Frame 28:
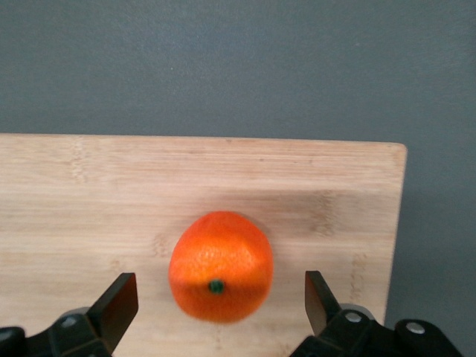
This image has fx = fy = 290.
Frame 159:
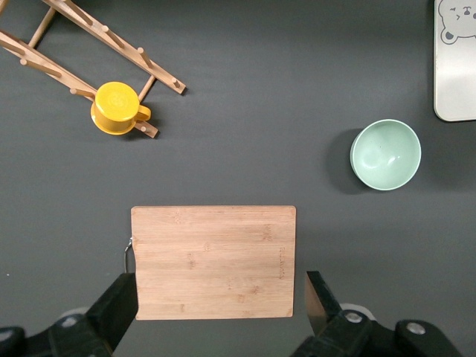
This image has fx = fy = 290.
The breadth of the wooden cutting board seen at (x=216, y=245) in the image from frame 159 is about 32.4 centimeters.
